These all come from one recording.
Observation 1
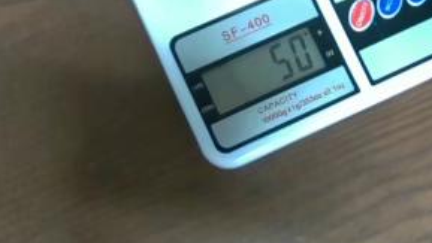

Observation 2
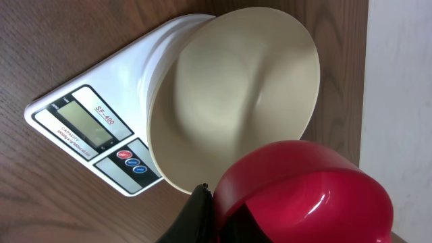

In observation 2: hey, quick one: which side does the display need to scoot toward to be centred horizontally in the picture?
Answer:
right
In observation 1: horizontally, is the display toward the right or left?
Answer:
right
